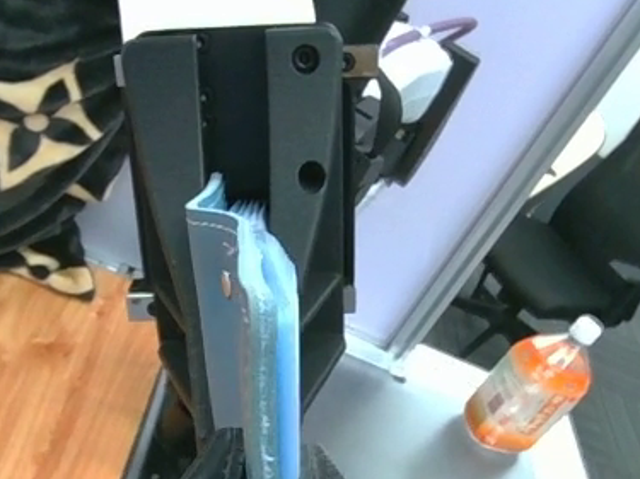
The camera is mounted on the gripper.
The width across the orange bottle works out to 10.1cm.
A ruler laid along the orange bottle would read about 21.1cm.
